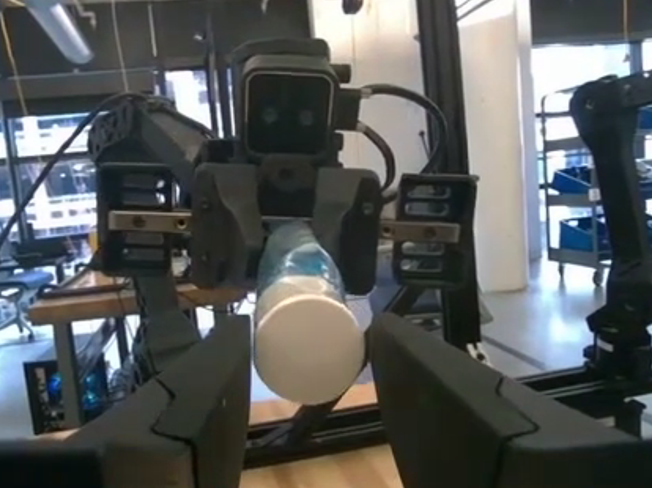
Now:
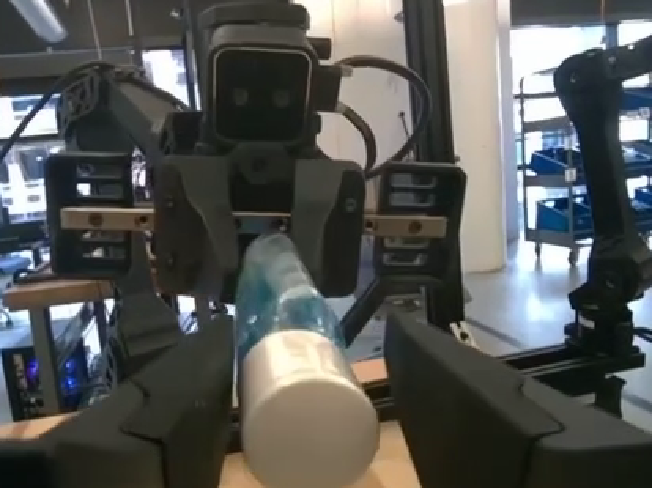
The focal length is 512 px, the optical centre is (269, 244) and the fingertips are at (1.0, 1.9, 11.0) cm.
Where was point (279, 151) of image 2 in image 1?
[304, 164]
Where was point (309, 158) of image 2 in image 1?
[330, 167]
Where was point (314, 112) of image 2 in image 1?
[336, 130]
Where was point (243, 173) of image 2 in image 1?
[271, 181]
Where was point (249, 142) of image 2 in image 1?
[277, 154]
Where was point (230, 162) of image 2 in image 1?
[259, 171]
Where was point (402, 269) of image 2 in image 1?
[418, 275]
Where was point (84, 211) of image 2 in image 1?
[129, 214]
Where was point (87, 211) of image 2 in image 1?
[132, 214]
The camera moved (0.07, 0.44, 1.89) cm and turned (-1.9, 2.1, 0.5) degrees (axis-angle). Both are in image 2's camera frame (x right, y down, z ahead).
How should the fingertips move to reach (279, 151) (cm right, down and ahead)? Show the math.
In image 1: (304, 164)
Lens distortion: small
Corrected for the turn = (304, 164) rotated by (1.9, -2.1, -0.5) degrees = (285, 146)
Parallax in x = 285 - 279 = 6 px, too small to triangulate
Depth by eye ≈ 23.9 cm
Right of the camera = (x - centre x) * depth / focal length = (279 - 269) * 23.9 / 512 = 0.5 cm
Down from the camera = (y - centre y) * depth / focal length = (151 - 244) * 23.9 / 512 = -4.3 cm
Offset = (right, down, depth) - fingertips = (0.5, -4.3, 23.9) - (1.0, 1.9, 11.0) = (-0.5, -6.2, 12.9) cm
Between the fingers? no
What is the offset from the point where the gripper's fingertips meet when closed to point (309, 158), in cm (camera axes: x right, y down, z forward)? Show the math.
In image 1: (330, 167)
Lens distortion: small
Corrected for the turn = (330, 167) rotated by (1.9, -2.1, -0.5) degrees = (311, 149)
Parallax in y = 149 - 158 = -9 px, too small to triangulate
Depth by eye ≈ 24.4 cm
Right of the camera = (x - centre x) * depth / focal length = (309 - 269) * 24.4 / 512 = 1.9 cm
Down from the camera = (y - centre y) * depth / focal length = (158 - 244) * 24.4 / 512 = -4.1 cm
Offset = (right, down, depth) - fingertips = (1.9, -4.1, 24.4) - (1.0, 1.9, 11.0) = (0.9, -6.0, 13.4) cm
Between the fingers? no
